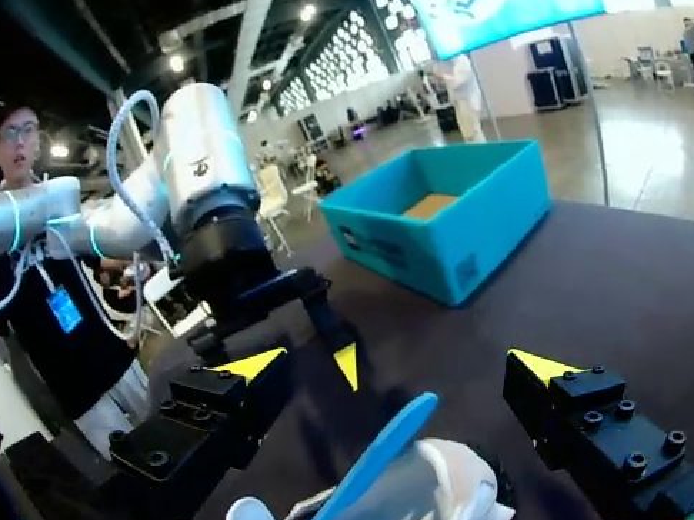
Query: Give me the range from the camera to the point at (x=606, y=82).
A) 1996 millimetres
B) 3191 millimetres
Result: B) 3191 millimetres
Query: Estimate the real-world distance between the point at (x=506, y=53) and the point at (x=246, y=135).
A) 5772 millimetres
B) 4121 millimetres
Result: A) 5772 millimetres
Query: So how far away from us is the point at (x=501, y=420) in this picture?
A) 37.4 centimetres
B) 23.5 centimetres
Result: B) 23.5 centimetres
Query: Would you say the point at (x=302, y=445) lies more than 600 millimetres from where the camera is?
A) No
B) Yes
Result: A) No
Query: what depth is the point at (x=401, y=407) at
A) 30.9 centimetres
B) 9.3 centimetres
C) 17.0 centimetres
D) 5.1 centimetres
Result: A) 30.9 centimetres
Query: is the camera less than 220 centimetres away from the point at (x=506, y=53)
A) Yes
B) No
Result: B) No
